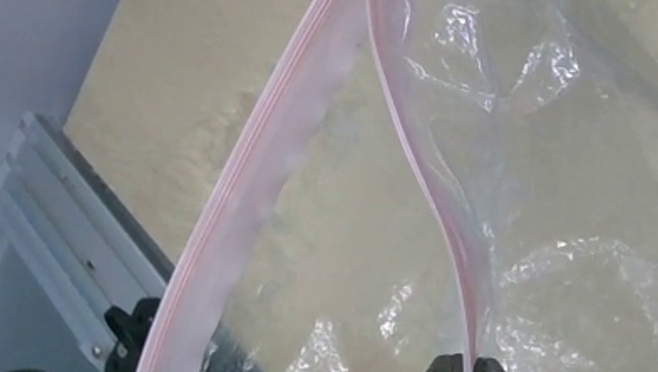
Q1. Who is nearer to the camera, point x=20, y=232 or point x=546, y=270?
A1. point x=546, y=270

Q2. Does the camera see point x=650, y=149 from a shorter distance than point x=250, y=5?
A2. yes

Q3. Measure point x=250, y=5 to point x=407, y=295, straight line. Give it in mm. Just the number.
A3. 209

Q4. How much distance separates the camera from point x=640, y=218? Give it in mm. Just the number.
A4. 294

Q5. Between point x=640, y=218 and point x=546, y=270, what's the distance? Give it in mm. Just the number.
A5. 48

